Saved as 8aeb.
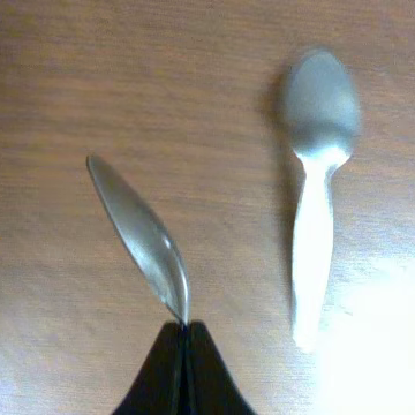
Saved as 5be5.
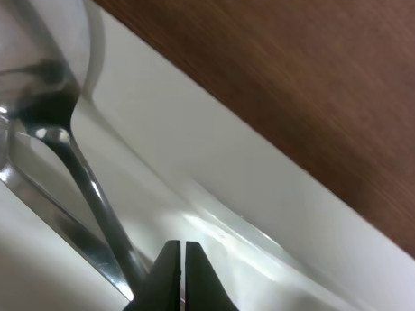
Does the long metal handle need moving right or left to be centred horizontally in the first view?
Left.
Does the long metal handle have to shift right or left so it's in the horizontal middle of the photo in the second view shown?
Right.
